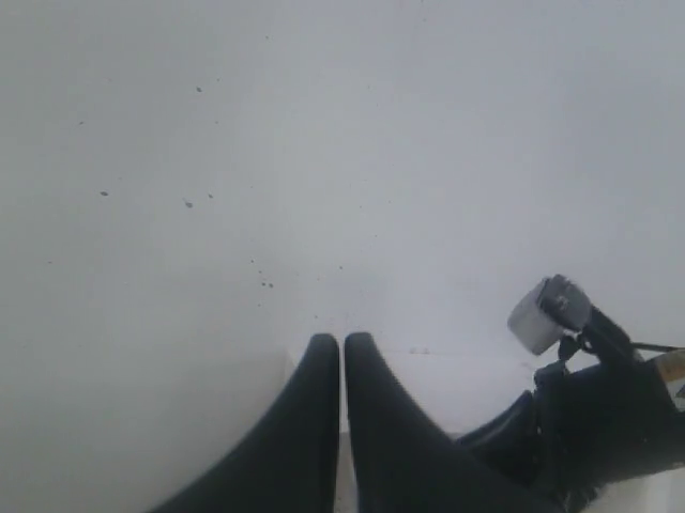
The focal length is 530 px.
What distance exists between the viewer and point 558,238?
26.43 inches

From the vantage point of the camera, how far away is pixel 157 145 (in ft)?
1.897

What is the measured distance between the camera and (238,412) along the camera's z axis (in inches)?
24.93

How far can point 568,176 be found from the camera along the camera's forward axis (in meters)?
0.662

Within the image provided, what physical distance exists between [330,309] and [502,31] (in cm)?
38.8

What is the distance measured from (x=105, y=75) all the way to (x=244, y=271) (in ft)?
0.846

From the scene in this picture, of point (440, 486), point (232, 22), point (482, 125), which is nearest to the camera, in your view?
point (440, 486)

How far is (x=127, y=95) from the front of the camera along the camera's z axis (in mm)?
567

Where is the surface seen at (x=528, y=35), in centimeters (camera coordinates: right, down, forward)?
(22.2, -23.4, 62.9)

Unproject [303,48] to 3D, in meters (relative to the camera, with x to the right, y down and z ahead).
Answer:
(-0.041, -0.205, 0.589)

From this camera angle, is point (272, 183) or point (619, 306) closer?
point (272, 183)

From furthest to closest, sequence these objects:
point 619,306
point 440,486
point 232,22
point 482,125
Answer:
1. point 619,306
2. point 482,125
3. point 232,22
4. point 440,486

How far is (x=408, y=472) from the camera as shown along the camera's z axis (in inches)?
2.57

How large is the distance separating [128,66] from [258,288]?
280 millimetres

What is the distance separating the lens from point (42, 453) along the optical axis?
1.956ft

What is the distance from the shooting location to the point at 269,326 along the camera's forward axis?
63.3 cm

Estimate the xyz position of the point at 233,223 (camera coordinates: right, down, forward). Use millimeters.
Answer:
(-123, -10, 606)

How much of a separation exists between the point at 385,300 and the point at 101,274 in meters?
0.330

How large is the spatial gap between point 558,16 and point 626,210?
257 millimetres

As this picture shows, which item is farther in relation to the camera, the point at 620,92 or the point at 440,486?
the point at 620,92

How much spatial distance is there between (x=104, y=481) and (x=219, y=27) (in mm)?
528

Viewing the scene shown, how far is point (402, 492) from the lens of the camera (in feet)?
0.201
